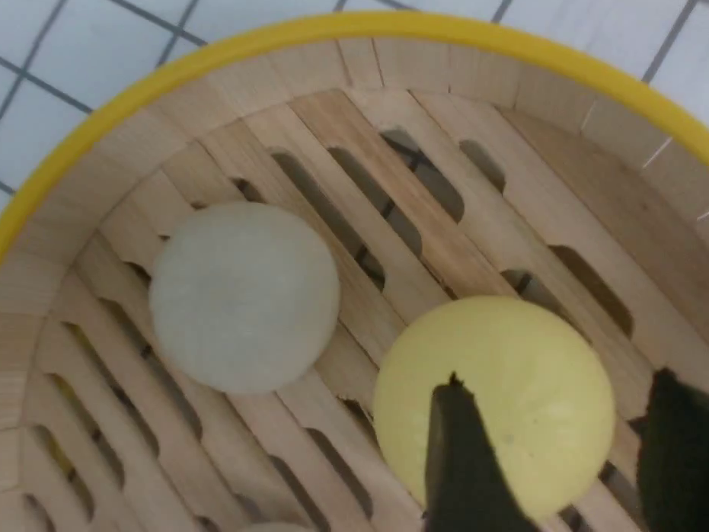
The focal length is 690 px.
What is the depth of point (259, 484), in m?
0.20
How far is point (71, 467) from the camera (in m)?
0.22
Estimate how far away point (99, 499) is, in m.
0.21
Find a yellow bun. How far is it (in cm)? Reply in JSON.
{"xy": [518, 355], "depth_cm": 15.9}
